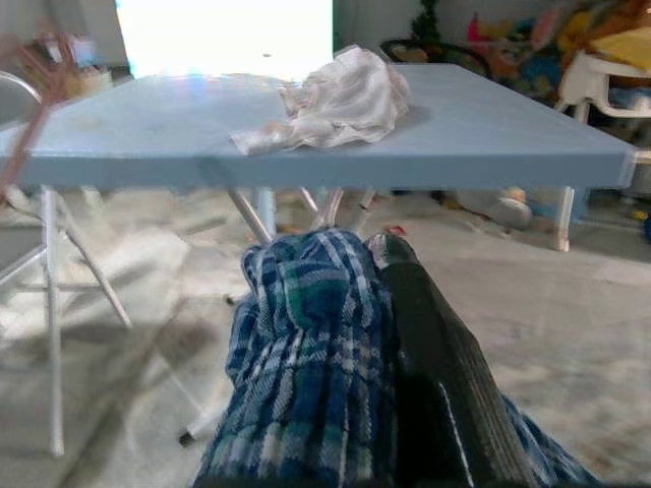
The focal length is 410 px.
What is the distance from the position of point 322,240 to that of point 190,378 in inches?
45.73

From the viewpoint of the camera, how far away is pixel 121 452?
936 mm

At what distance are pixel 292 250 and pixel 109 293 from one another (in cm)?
126.2

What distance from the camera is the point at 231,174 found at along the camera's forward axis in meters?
0.473

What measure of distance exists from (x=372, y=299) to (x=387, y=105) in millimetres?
504

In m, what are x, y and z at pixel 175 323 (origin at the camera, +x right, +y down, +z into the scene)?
(-0.473, 0.266, 1.306)

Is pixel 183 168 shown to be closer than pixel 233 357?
No

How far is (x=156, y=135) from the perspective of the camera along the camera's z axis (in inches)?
20.25

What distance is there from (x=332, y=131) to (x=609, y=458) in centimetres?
95.3

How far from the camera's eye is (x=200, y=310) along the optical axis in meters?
1.363

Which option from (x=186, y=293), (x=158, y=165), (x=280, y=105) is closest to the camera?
(x=158, y=165)

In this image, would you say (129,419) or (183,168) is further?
(129,419)

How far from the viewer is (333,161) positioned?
0.474m

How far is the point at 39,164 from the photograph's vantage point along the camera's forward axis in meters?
0.462

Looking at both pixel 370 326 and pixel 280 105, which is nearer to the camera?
pixel 370 326

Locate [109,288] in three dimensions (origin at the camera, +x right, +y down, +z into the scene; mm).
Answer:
(-612, 137, 1171)

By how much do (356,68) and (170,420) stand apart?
91.8 cm

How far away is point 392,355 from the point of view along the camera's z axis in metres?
0.066

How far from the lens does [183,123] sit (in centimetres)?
56.5

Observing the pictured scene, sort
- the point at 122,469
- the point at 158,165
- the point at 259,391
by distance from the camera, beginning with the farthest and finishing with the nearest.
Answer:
1. the point at 122,469
2. the point at 158,165
3. the point at 259,391

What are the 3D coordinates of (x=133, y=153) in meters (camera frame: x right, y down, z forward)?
(-0.215, -0.098, 0.463)

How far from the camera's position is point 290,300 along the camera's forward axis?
7.0 cm
